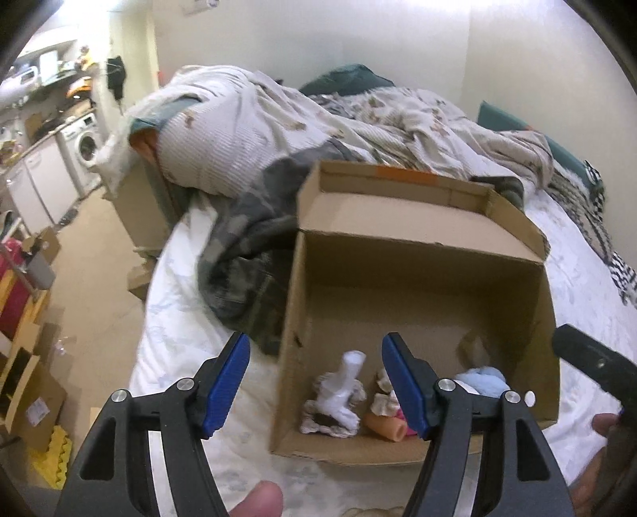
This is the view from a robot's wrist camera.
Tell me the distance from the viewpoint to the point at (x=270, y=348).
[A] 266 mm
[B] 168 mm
[A]
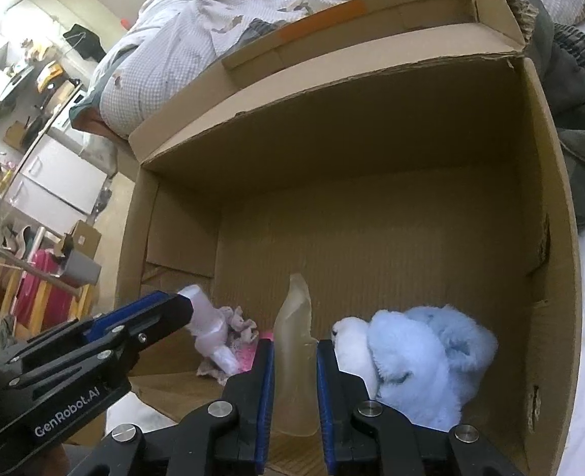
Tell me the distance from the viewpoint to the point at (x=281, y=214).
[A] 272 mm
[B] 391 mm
[A]
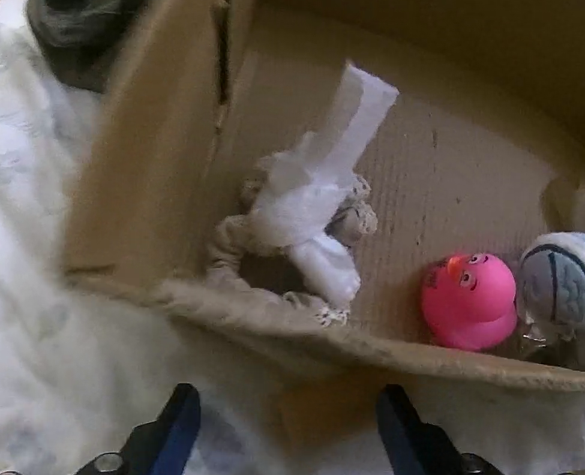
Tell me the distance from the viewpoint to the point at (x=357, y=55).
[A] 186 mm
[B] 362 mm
[A]
